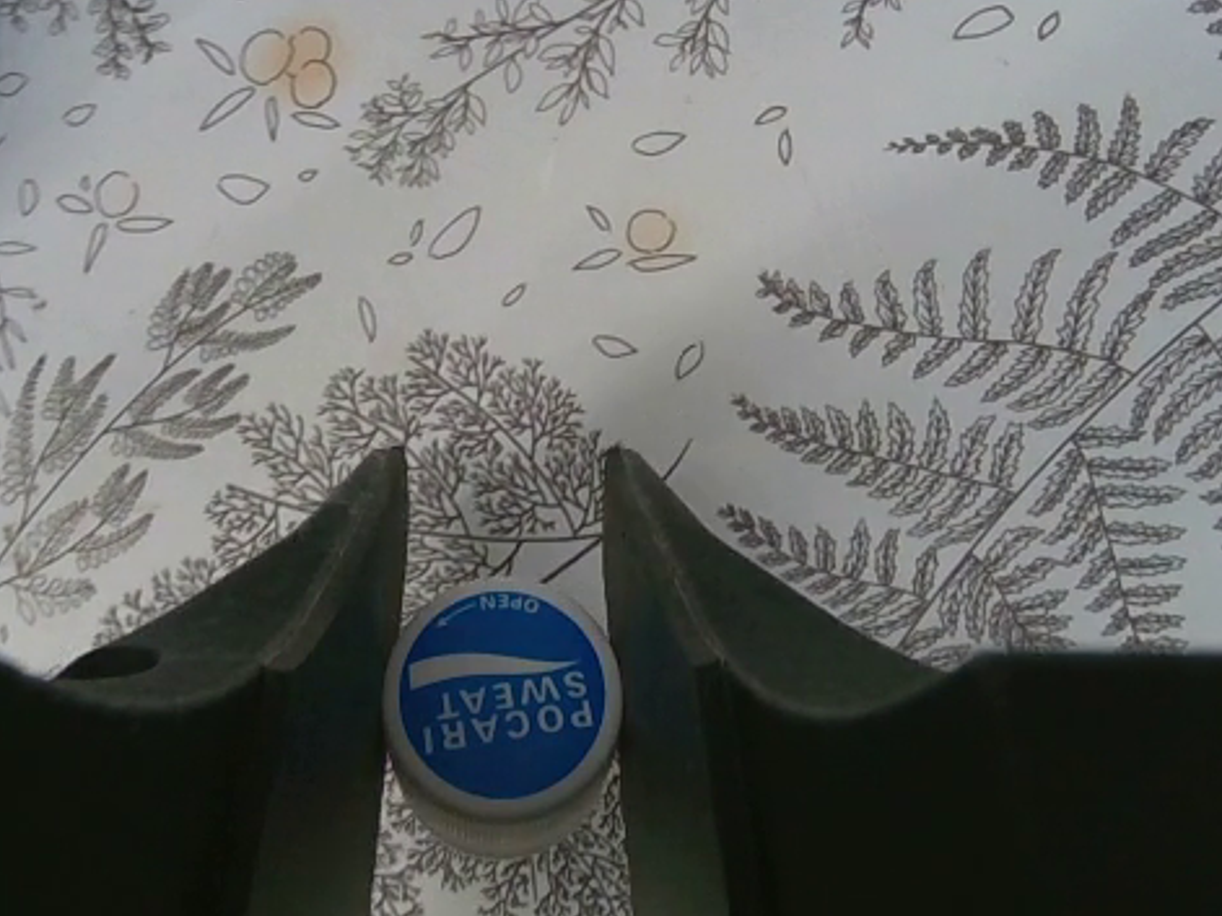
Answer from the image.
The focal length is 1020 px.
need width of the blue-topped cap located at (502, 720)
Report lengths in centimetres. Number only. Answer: 2.6
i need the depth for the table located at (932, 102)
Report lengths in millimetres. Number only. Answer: 154
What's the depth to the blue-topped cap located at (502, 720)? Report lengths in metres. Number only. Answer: 0.111
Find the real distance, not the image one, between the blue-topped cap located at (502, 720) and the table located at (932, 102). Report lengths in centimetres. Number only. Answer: 11.0
